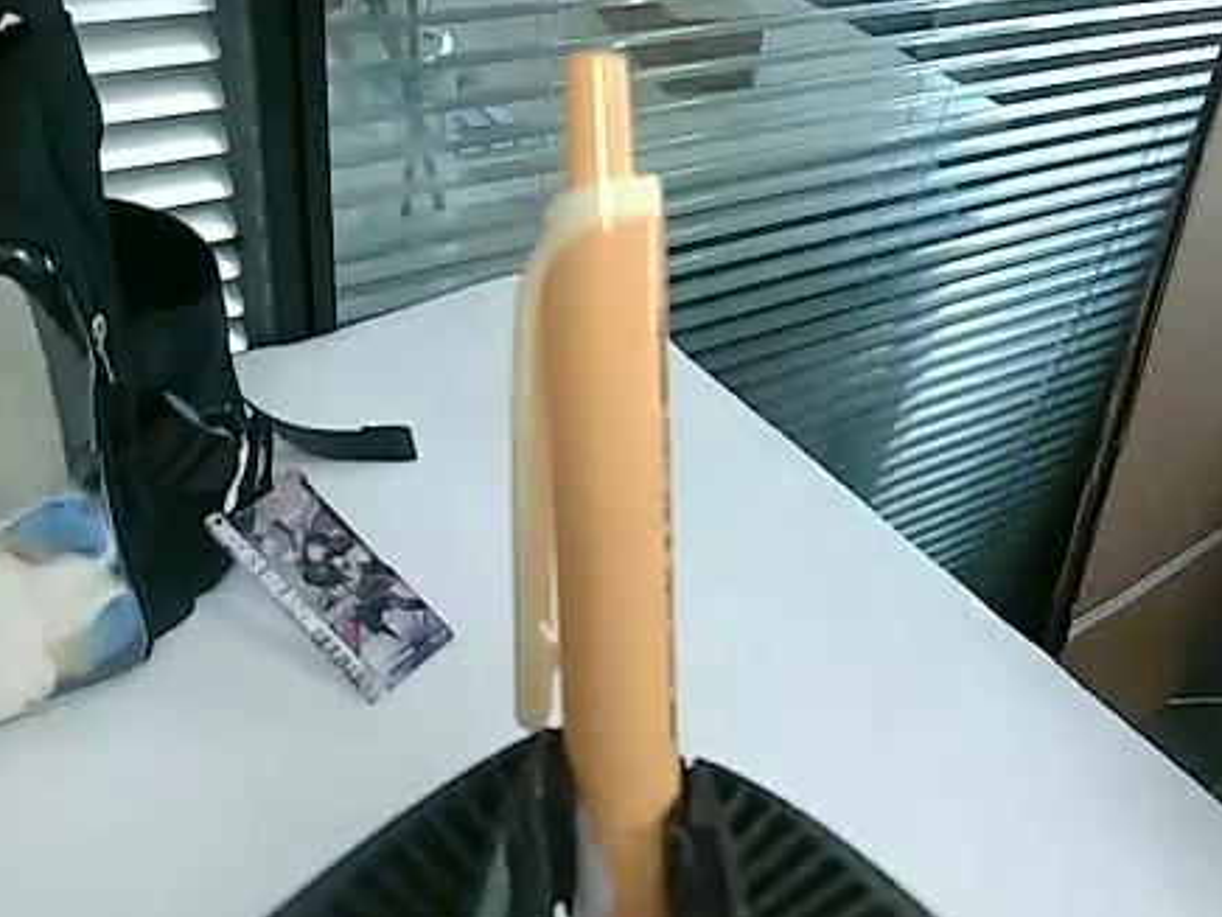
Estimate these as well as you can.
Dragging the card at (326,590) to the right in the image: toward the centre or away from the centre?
Toward the centre.

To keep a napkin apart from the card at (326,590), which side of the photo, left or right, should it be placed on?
Right.

